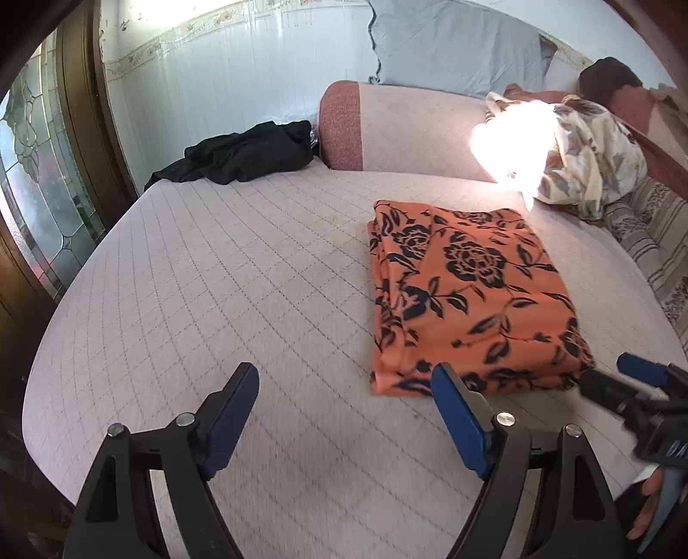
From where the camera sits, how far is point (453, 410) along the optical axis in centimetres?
9.3

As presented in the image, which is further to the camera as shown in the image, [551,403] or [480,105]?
[480,105]

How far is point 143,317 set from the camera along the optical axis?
0.271 m

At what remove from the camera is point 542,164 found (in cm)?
43.9

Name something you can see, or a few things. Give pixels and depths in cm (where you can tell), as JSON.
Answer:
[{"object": "pink bolster", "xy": [344, 125], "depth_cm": 54.7}, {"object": "crumpled black cloth", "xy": [241, 155], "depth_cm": 49.1}, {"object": "light blue wall", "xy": [215, 95], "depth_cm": 65.4}, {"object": "leaded glass door", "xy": [39, 185]}, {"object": "striped cushion", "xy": [658, 241]}]

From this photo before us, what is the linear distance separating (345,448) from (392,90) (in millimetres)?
748

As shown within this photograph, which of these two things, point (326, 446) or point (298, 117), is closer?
point (326, 446)

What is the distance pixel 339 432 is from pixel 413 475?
0.234 ft

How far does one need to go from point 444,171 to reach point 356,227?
0.368 m

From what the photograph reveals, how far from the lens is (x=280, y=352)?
246 millimetres

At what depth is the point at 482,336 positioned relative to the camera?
8.30 inches

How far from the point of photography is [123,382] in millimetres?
205

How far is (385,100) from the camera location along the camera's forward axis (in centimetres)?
51.8

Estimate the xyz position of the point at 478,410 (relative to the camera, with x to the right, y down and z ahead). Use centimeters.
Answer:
(4.9, 4.2, 7.9)

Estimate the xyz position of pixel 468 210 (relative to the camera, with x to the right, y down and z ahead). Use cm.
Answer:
(23.7, -15.9, 44.1)

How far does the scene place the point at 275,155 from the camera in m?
0.508

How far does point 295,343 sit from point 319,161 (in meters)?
0.531

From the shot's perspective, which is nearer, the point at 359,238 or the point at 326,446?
the point at 326,446
